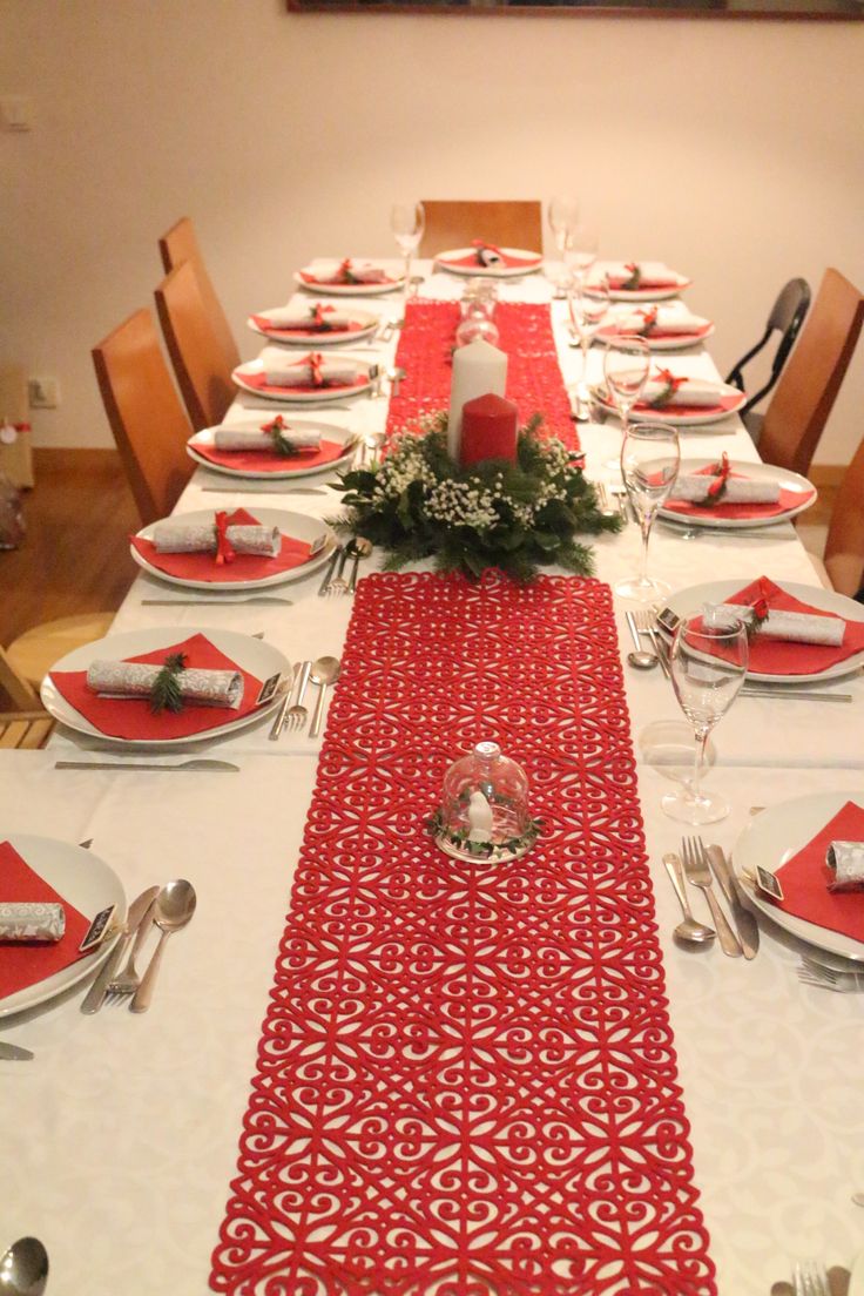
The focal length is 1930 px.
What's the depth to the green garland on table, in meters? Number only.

2.4

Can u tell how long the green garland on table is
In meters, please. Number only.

0.4

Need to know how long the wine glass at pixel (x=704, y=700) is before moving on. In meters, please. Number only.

0.2

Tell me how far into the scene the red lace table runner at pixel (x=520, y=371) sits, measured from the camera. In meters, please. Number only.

3.2

